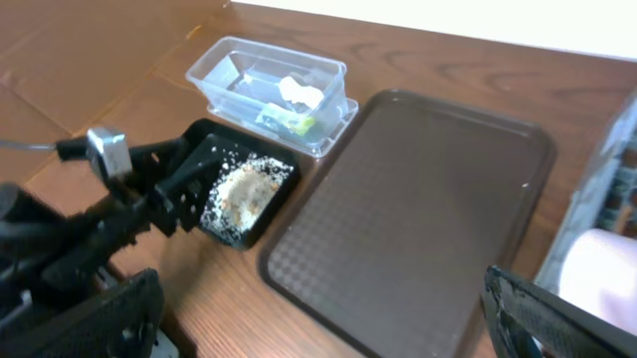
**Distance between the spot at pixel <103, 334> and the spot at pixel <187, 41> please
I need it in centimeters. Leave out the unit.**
100

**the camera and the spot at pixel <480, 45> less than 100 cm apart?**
yes

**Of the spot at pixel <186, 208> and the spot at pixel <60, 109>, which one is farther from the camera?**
spot at pixel <60, 109>

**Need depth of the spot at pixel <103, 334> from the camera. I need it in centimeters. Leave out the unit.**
7

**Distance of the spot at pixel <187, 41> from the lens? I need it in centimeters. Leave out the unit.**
92

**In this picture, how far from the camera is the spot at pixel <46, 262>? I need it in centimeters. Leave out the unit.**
31

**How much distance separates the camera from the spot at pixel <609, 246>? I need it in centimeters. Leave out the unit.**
28

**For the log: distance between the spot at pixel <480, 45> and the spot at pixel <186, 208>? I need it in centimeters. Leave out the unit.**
59

